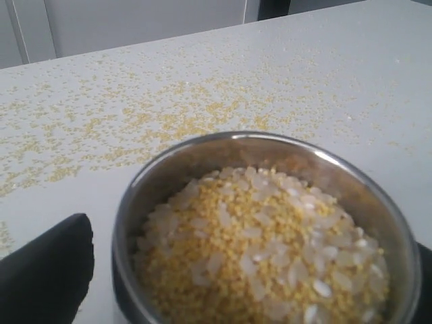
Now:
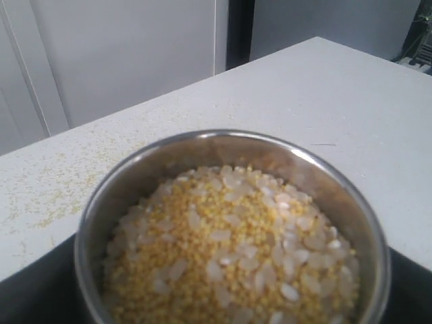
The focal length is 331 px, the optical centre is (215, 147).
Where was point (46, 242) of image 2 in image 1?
out of view
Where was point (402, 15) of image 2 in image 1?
out of view
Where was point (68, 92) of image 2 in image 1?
[66, 48]
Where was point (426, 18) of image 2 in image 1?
out of view
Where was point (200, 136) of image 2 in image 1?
moved
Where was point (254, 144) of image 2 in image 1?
moved
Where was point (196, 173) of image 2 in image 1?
moved
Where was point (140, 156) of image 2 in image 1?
moved
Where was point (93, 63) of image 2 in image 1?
[100, 14]
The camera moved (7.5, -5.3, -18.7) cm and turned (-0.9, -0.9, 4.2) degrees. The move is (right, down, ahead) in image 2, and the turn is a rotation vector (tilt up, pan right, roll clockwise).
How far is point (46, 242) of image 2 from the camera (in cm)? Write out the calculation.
In image 1: out of view, so can't triangulate
Depth by eye ≈ 34.5 cm
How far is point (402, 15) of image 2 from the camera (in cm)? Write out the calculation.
In image 1: out of view, so can't triangulate
Depth by eye ≈ 188.7 cm
